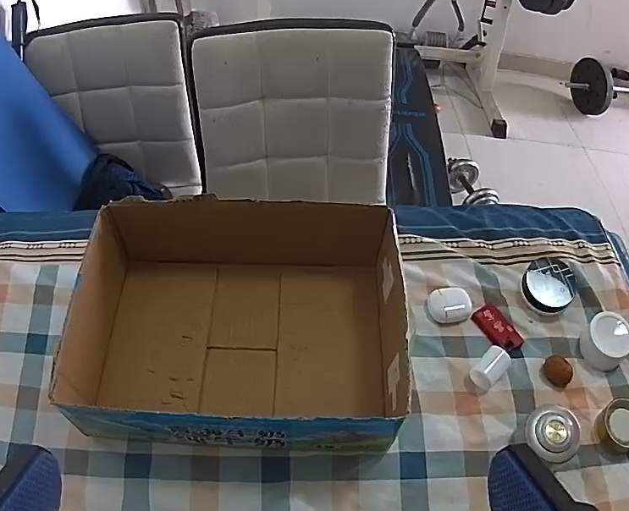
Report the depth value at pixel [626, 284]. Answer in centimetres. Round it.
Around 64 cm.
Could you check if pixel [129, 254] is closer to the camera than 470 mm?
No.
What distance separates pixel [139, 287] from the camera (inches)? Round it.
Around 25 in.
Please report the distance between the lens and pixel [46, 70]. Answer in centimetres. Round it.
Around 97 cm.
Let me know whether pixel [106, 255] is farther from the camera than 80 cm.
No.
